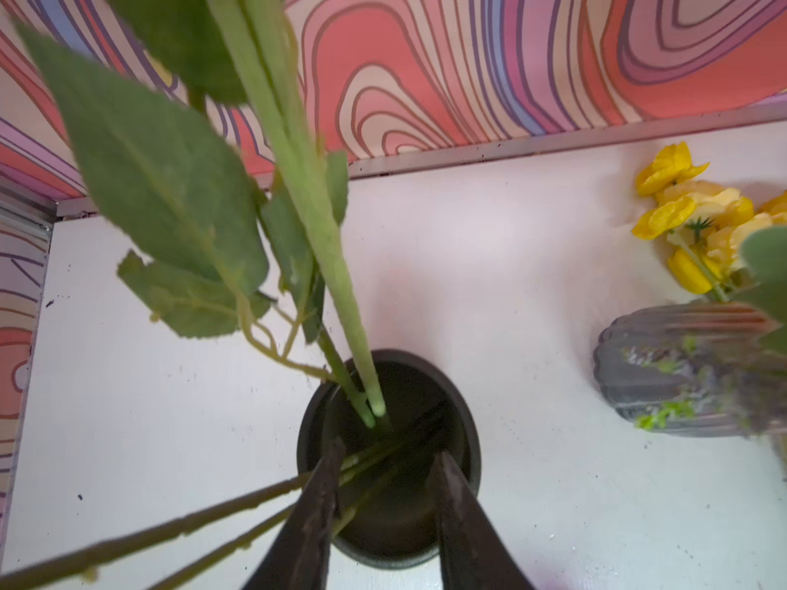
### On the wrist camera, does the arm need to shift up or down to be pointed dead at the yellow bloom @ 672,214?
up

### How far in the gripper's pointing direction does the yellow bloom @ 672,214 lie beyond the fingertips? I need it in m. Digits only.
0.235

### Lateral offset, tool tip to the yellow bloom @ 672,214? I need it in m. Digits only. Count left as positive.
-0.263

